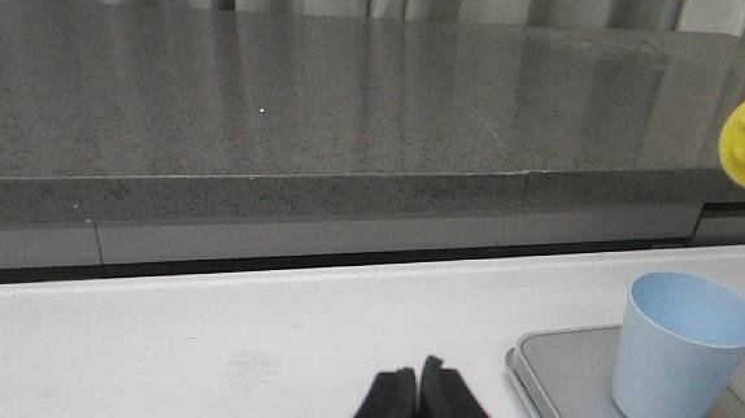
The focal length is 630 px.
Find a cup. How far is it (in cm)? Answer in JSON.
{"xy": [676, 316], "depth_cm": 40.6}
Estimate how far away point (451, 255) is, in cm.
63.4
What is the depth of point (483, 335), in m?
0.533
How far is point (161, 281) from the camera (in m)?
0.558
